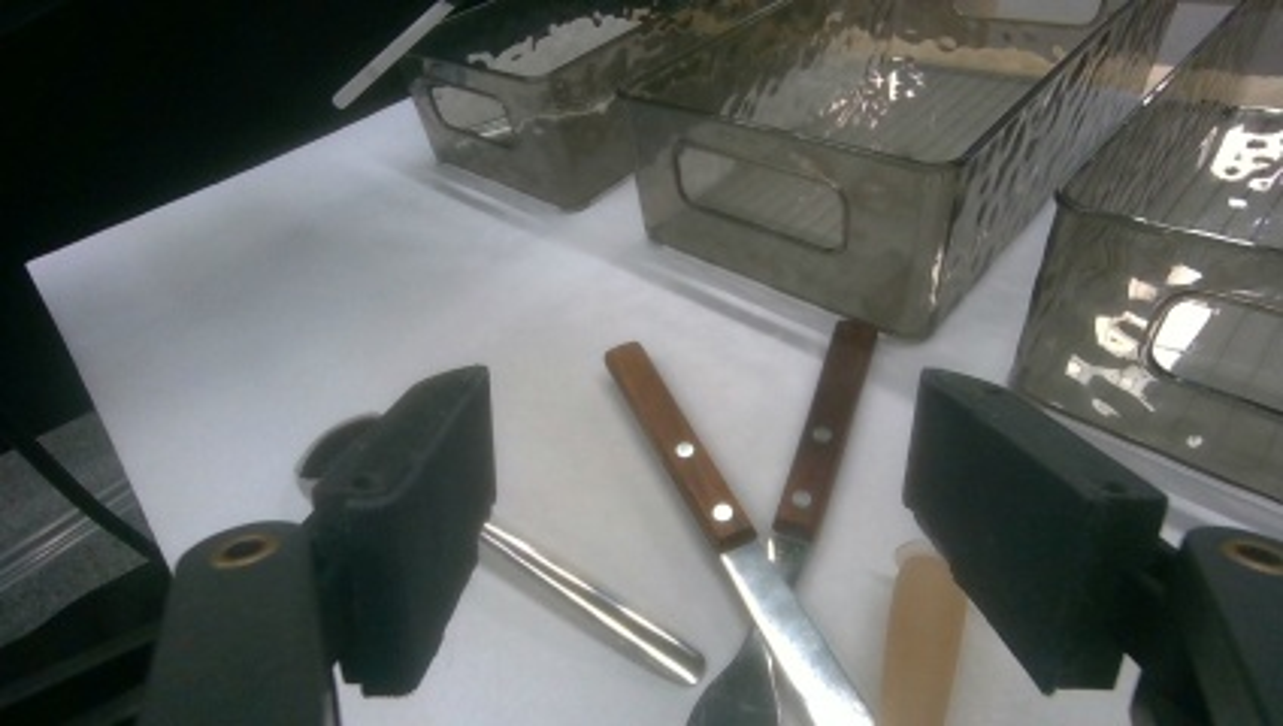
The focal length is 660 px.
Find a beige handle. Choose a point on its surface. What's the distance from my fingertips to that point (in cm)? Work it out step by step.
Where the fingertips would meet: pixel (692, 401), depth ≈ 11.2 cm
Beige handle: pixel (927, 600), depth ≈ 16.8 cm
Ahead = object depth - fingertip depth = 16.8 - 11.2 = 5.6 cm
Right of the fingertips ≈ 6.5 cm
Down from the fingertips ≈ 5.5 cm
Distance = sqrt(ahead^2 + right^2 + down^2) = sqrt(5.6^2 + 6.5^2 + 5.5^2) = 10.2 cm
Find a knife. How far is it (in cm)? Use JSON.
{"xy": [791, 651], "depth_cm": 17.4}
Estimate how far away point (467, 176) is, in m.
0.424
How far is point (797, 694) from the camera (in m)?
0.168
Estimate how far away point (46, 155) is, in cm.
88.8
